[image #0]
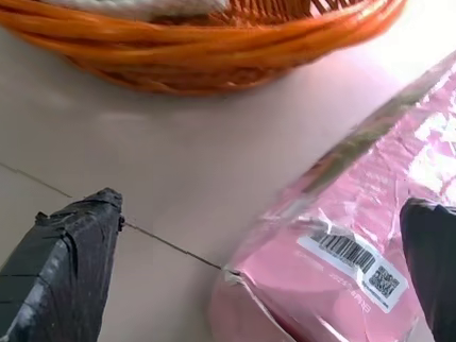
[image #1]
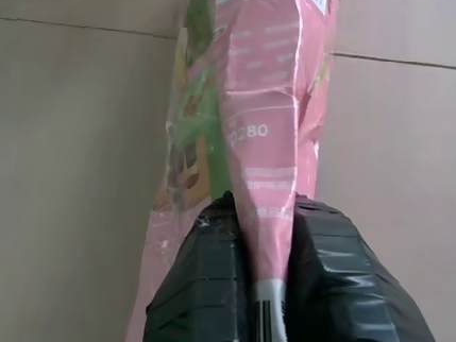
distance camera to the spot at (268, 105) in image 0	243 mm.
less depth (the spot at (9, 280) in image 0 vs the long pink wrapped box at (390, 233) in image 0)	The spot at (9, 280) in image 0.
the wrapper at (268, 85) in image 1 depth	92 mm.
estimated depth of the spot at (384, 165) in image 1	189 mm.
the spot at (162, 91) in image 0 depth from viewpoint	220 mm.
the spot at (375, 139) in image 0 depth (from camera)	155 mm.
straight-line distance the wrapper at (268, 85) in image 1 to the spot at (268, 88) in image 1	1 mm.
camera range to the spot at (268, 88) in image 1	91 mm.
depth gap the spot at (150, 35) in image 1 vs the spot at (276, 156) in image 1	178 mm.
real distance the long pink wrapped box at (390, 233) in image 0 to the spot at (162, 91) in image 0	139 mm.
